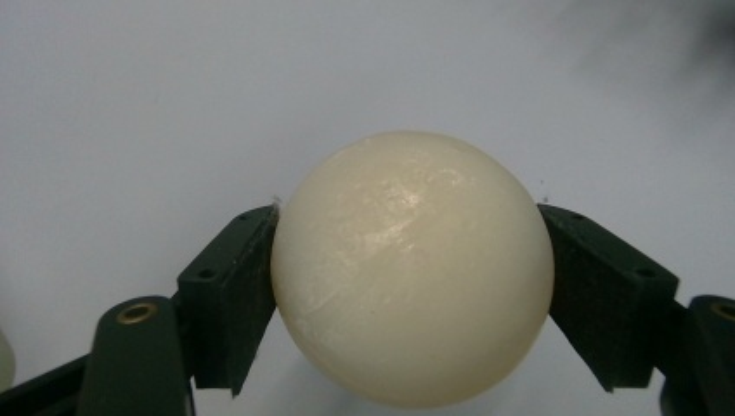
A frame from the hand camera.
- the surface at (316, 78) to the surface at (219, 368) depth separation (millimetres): 156
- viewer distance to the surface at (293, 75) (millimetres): 227
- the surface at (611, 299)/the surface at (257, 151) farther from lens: surface at (257, 151)
